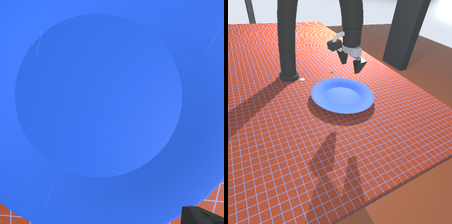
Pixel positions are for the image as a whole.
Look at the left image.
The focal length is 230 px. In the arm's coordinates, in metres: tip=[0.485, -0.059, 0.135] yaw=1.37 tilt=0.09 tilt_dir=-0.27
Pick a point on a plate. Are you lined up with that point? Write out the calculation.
Plate: at (101, 104)
Going straight down, the gripper lands at: (96, 124)
Gap right in the picture ≈ 0.004 m
Gap up in the picture ≈ 0.019 m
Picture right, in the arm's axes = (cos(yaw), sin(yaw)) = (cos(1.37), sin(1.37)) = (0.199, 0.980)
Picture up, in the arm's axes = (-sin(yaw), cos(yaw)) = (-0.980, 0.199)
Move = gap right · picture right + gap up · picture up = 0.004 · (0.199, 0.980) + 0.019 · (-0.980, 0.199) = (-0.018, 0.008) m
New position = tip + move = (0.485, -0.059) + (-0.018, 0.008) = (0.467, -0.051) m
Distance to move = √((-0.018)² + 0.008²) = 0.01970 m
Lined up (within 0.02 m)? 0.01970 < 0.02, so yes
